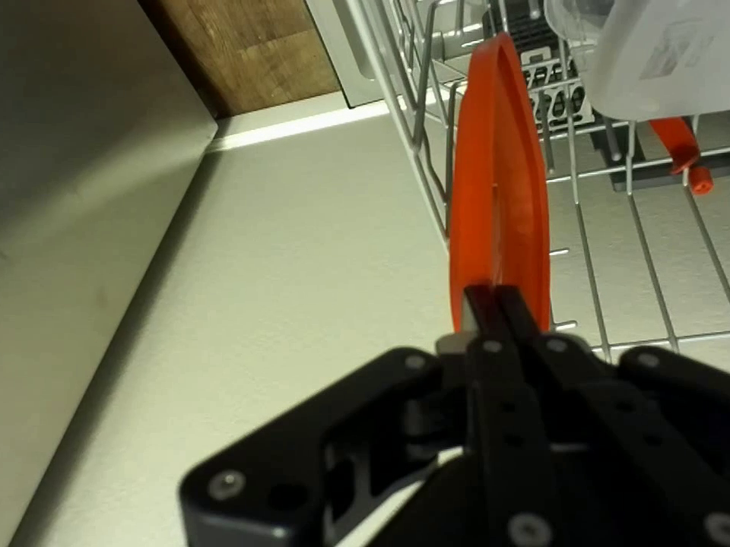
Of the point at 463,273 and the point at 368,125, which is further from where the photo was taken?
the point at 368,125

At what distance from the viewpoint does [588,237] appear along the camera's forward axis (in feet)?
1.387

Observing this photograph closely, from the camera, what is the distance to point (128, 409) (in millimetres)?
669

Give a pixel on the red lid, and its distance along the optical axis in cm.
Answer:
[473,206], 17.6 cm

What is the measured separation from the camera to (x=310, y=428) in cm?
9.9

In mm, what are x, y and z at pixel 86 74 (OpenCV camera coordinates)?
(-353, -254, 730)

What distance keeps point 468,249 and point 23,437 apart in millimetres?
564

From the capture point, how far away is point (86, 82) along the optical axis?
2.387ft

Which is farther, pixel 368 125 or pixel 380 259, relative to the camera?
pixel 368 125

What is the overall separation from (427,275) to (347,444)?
0.525 meters

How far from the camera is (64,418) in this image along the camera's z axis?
61.7 cm

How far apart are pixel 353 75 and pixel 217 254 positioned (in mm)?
324

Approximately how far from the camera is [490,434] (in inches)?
3.49

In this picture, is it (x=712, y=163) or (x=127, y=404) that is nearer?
(x=712, y=163)

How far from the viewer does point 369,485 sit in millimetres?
112

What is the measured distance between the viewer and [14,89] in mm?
620

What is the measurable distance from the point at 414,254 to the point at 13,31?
502 millimetres

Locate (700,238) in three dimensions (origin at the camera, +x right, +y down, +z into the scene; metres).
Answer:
(0.243, -0.026, 0.391)
